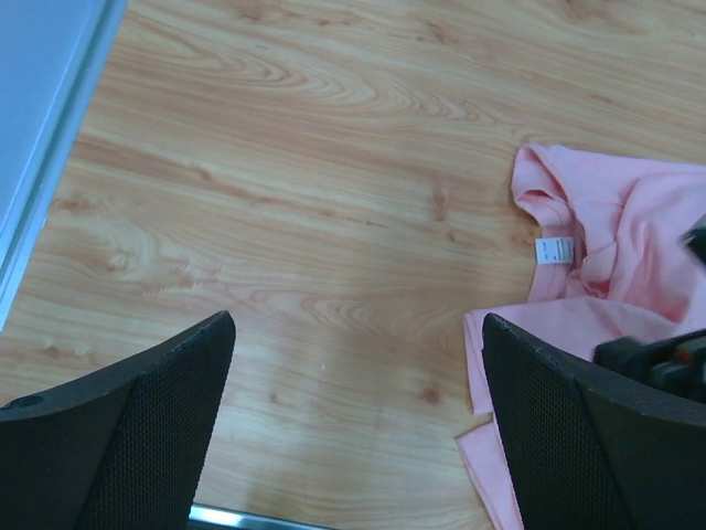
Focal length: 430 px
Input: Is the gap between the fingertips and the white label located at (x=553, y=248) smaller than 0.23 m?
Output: no
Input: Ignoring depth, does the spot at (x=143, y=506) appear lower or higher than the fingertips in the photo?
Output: lower
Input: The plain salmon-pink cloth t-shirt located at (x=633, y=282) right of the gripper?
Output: yes
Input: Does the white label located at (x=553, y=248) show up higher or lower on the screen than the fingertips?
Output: higher
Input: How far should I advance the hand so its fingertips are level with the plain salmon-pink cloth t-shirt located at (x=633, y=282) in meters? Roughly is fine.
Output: 0.16 m
